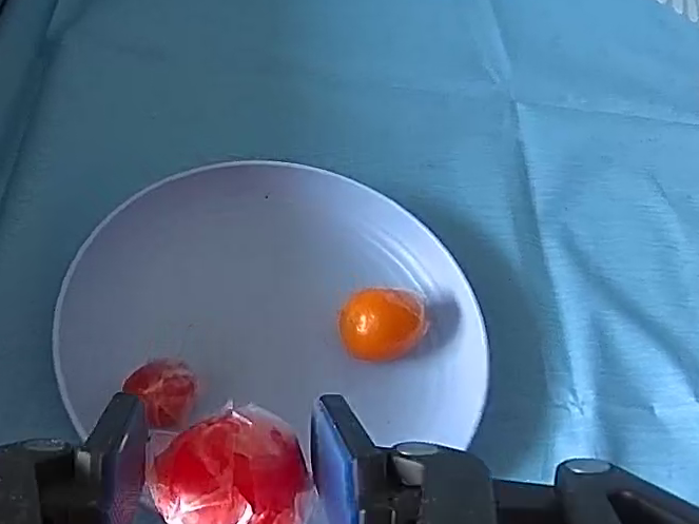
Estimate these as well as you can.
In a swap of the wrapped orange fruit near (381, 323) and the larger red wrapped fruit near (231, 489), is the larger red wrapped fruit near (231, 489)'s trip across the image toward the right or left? Right
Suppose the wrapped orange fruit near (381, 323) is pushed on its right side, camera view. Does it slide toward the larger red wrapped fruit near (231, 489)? Yes
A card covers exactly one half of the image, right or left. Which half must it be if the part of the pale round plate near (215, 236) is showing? Right
